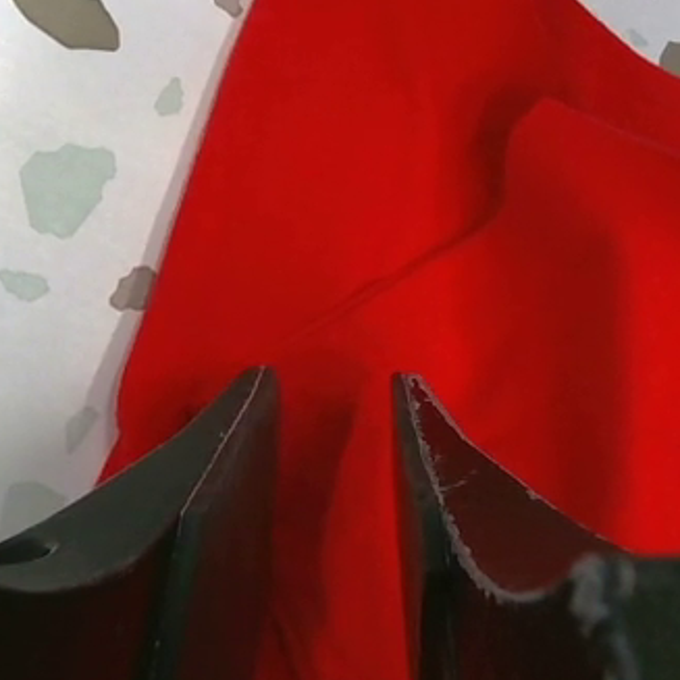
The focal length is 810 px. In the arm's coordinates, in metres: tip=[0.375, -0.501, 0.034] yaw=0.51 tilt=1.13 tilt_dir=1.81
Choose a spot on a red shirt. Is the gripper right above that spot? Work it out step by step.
Red shirt: pixel (635, 288)
Where the gripper would land: (304, 388)
Error right in the picture ≈ 0.057 m
Error up in the picture ≈ 0.020 m
Picture right, in the arm's axes = (cos(yaw), sin(yaw)) = (cos(0.51), sin(0.51)) = (0.873, 0.488)
Picture up, in the arm's axes = (-sin(yaw), cos(yaw)) = (-0.488, 0.873)
Move = error right × picture right + error up × picture up = 0.057 × (0.873, 0.488) + 0.020 × (-0.488, 0.873) = (0.040, 0.045) m
Goal = tip + move = (0.375, -0.501) + (0.040, 0.045) = (0.415, -0.456) m
Length of the move = √(0.040² + 0.045²) = 0.060 m
Lined up (within 0.02 m)? 0.060 ≥ 0.02, so no
